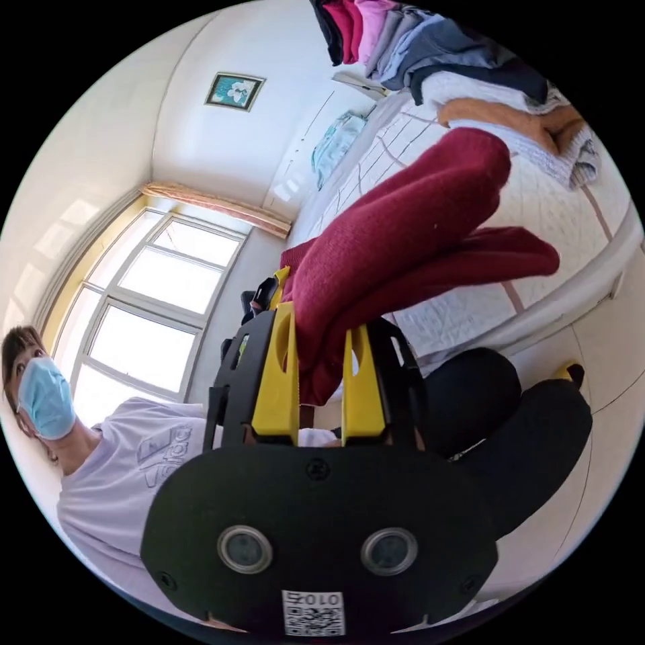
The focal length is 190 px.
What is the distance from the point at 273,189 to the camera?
7.100 feet

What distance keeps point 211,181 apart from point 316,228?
239.5 centimetres

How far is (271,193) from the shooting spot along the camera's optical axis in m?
2.217

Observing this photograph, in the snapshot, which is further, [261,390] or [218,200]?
[218,200]

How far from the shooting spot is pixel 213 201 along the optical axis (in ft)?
6.599

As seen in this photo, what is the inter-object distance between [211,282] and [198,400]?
4.738 ft

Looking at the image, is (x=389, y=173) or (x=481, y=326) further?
(x=389, y=173)

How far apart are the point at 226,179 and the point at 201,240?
0.985 m

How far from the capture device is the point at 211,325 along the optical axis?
170.7cm

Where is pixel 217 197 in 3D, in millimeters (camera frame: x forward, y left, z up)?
(2070, 1538, 1903)

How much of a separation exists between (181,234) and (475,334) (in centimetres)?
334.4

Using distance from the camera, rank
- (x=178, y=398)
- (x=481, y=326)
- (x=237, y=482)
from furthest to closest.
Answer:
(x=178, y=398) → (x=481, y=326) → (x=237, y=482)

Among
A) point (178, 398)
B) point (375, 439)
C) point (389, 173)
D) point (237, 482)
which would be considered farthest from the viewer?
point (178, 398)

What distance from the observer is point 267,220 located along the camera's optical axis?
2.305 meters

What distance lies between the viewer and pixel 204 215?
7.300 ft

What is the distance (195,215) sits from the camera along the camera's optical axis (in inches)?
87.04

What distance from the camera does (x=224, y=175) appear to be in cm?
192.7

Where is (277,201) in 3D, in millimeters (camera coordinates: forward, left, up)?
(2327, 668, 1868)

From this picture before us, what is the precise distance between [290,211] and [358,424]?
3.029 m

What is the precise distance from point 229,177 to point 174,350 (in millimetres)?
2428

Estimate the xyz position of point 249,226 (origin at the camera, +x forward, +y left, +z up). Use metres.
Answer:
(2.423, 1.098, 1.533)

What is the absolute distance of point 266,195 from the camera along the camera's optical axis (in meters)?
2.246

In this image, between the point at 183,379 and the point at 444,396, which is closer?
the point at 444,396
